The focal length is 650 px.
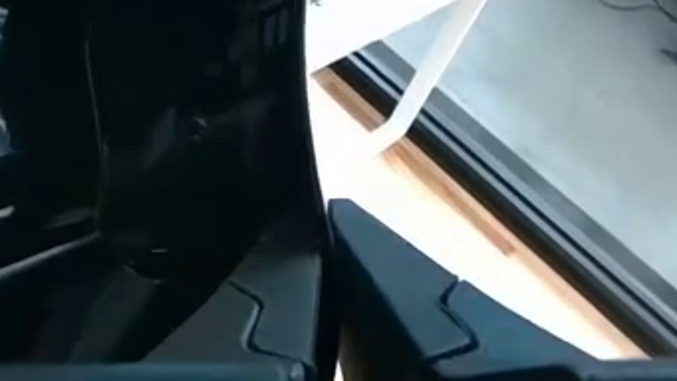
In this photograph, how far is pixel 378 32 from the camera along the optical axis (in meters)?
0.281

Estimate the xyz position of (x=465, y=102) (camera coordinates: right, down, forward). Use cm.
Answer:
(36.8, -26.4, 192.8)

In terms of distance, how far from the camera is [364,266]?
0.269 feet

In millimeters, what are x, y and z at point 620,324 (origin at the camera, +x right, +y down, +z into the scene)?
(172, 81, 425)

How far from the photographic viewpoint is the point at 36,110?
0.414ft

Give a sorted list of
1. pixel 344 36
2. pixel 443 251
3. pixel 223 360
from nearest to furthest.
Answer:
pixel 223 360 → pixel 344 36 → pixel 443 251

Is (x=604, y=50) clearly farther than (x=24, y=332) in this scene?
Yes

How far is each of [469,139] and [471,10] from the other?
115 millimetres

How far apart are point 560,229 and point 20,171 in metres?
0.376

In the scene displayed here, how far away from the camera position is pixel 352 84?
19.02 inches

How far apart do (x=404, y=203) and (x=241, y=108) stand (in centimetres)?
32.2

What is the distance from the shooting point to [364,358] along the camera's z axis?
8.5 centimetres

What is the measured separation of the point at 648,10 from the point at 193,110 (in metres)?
2.930

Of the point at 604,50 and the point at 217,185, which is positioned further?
the point at 604,50

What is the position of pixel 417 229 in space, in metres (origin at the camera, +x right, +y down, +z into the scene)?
(0.049, 0.023, 0.420)

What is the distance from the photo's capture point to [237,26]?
0.108 m

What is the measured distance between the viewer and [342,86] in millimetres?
480

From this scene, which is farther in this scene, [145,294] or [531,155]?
[531,155]

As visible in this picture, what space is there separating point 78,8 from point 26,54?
17 millimetres

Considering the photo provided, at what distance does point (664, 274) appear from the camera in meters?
1.770

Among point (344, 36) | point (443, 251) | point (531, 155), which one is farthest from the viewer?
point (531, 155)

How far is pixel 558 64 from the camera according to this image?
222.4 centimetres
